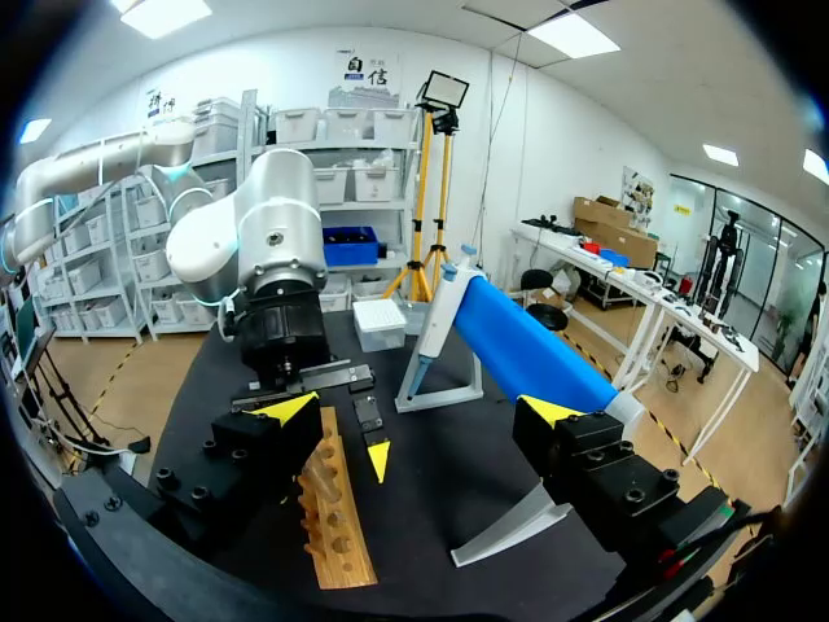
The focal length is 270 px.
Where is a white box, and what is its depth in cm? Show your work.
Position in the image: (378, 318)
Opposite edges: (355, 328), (404, 321)
Size in the image = √((404 - 355)² + (328 - 321)²) = 49 px
True size ≈ 11.0 cm
Distance = focal length × true size / size in the image = 270 × 11.0 / 49 = 60.6 cm
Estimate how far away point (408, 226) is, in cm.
228.0
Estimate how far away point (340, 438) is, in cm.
31.2
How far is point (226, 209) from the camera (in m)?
0.254
